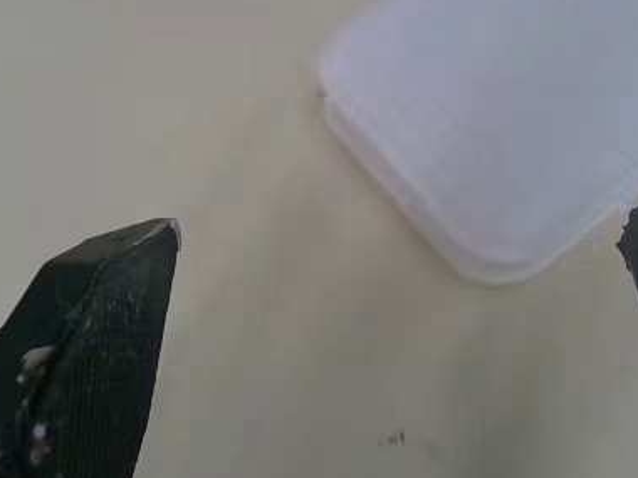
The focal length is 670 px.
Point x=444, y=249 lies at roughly 18.9 centimeters from the camera.
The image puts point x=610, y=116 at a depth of 19.3 centimeters.
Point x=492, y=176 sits 19.3 centimeters from the camera.
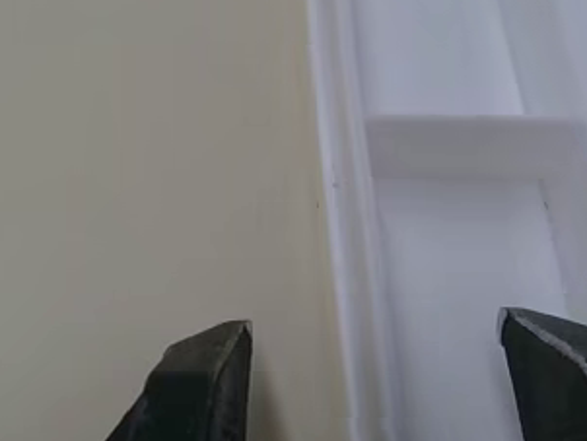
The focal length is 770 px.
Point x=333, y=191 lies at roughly 11.6 centimeters from the camera.
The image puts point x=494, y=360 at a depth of 10.7 centimeters.
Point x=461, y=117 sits 12.4 centimeters from the camera.
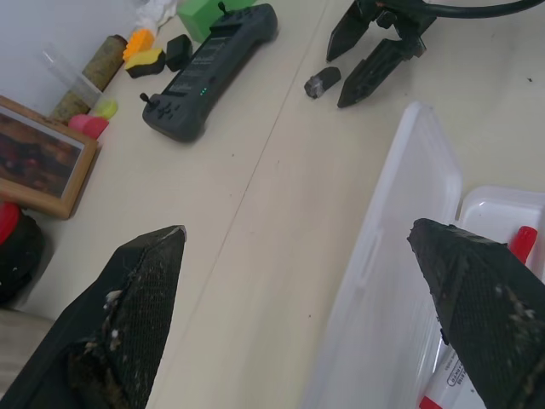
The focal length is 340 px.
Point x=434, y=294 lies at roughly 8.8 centimeters from the camera.
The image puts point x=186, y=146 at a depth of 41.2 centimeters.
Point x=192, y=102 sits 38.7 centimeters from the camera.
